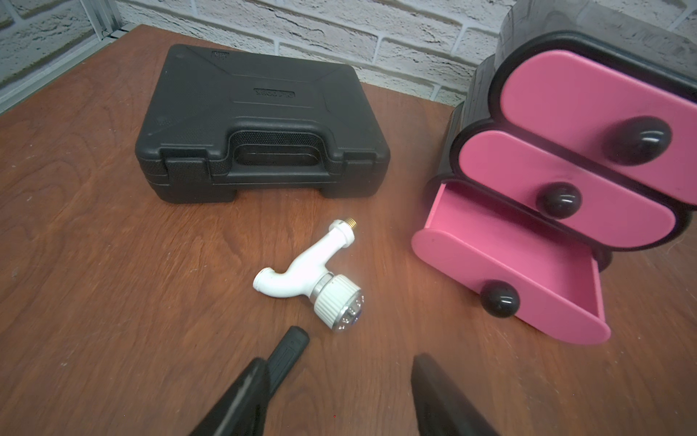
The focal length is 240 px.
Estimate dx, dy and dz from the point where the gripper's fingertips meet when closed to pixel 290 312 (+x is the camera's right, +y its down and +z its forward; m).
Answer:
(-0.045, 0.021, 0.111)

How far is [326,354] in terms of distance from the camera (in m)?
0.194

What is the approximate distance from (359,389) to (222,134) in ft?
0.759

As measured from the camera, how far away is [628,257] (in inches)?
13.03

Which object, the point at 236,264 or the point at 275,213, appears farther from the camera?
the point at 275,213

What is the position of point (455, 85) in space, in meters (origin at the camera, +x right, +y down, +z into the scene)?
(0.220, -0.252, 0.478)

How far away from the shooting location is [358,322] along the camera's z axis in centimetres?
21.3

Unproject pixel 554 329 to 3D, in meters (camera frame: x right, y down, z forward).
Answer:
(0.199, 0.094, 0.228)

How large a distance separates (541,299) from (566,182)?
0.095 m

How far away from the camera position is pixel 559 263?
0.938 ft

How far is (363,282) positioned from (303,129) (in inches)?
6.15

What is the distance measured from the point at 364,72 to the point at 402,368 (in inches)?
18.95

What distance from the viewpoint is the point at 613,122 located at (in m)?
0.168

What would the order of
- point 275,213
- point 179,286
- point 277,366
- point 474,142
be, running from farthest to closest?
1. point 275,213
2. point 474,142
3. point 179,286
4. point 277,366

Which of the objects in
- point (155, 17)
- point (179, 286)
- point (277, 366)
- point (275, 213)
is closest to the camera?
point (277, 366)

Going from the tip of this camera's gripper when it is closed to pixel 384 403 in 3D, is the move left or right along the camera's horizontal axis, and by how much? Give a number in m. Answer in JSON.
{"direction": "right", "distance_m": 0.031}

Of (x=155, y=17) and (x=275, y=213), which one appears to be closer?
(x=275, y=213)

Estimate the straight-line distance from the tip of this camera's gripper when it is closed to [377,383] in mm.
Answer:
119

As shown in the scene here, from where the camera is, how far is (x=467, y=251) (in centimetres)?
22.0

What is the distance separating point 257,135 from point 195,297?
149 mm

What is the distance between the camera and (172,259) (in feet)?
0.697

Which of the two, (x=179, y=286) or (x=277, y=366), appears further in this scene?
(x=179, y=286)

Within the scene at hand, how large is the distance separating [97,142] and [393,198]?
34.0cm

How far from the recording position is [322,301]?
7.31 inches

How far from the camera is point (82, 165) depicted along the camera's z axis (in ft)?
0.817

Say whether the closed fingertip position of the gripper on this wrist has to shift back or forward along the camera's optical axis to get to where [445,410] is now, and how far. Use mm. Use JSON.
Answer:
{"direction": "back", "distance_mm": 30}

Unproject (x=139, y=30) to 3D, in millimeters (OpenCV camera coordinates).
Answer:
(-346, -306, 414)
